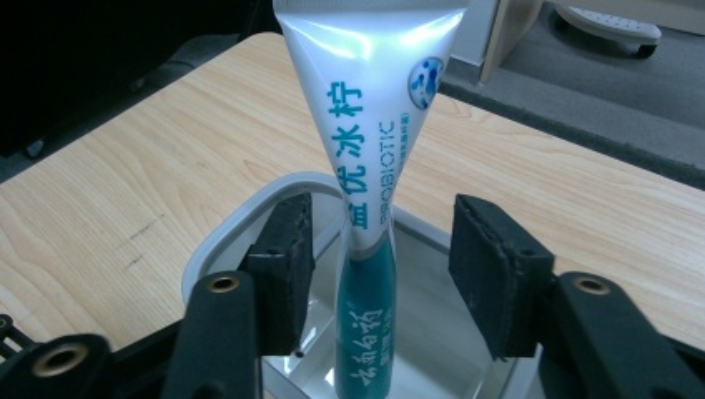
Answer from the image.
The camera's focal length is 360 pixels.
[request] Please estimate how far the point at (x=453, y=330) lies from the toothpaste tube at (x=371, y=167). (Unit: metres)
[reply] It's about 0.13 m.
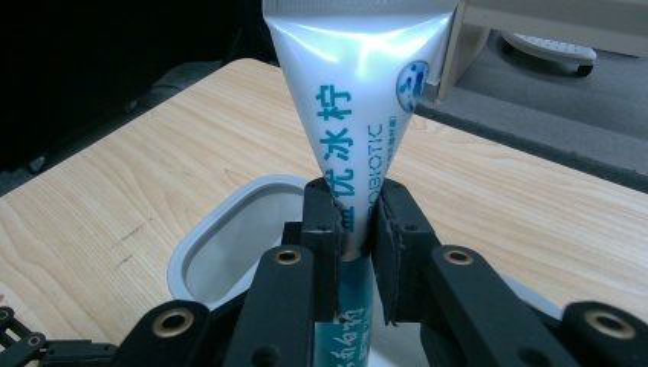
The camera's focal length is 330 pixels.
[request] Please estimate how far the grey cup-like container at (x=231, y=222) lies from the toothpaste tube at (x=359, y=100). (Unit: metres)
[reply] It's about 0.11 m.
